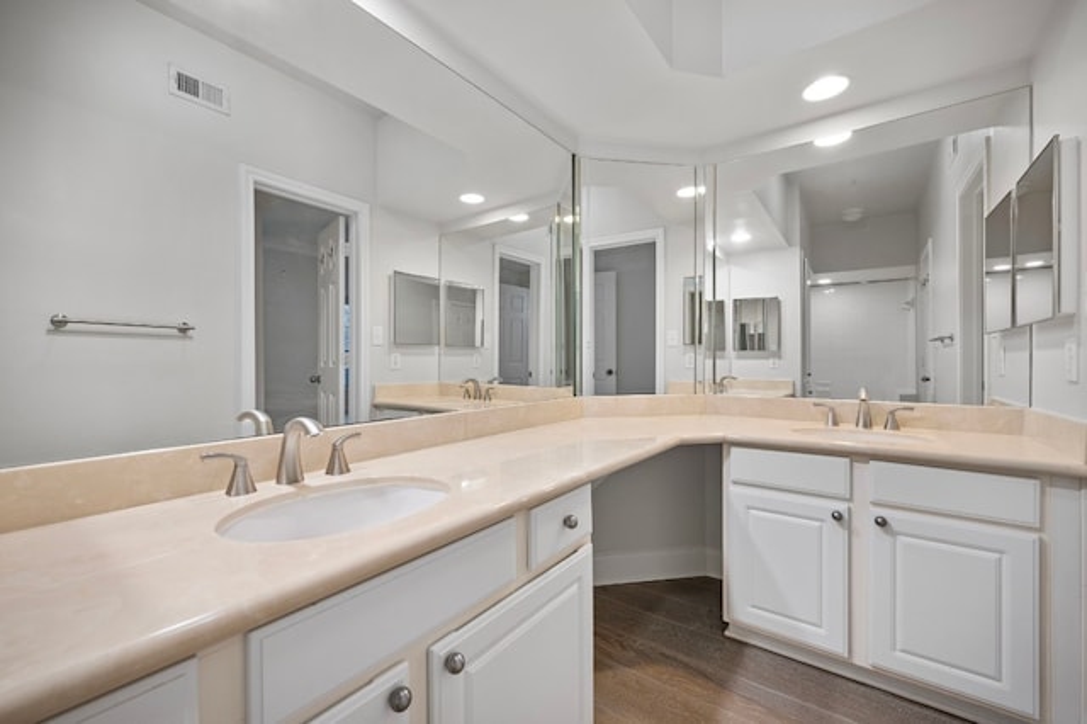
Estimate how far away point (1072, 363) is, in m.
1.437
